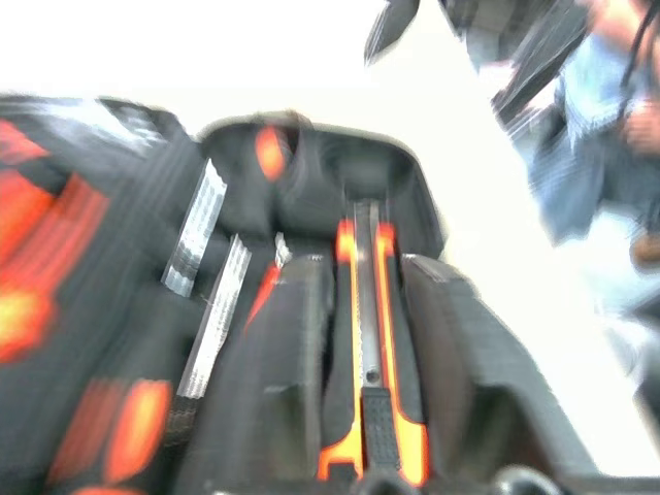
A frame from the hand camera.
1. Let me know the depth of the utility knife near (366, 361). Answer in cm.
16.4 cm
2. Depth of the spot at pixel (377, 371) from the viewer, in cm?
16.1 cm
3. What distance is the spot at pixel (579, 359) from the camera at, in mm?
201 mm
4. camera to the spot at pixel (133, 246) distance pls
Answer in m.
0.183 m
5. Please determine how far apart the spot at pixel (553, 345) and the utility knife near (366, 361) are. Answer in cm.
10.7 cm
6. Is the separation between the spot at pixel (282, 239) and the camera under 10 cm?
No
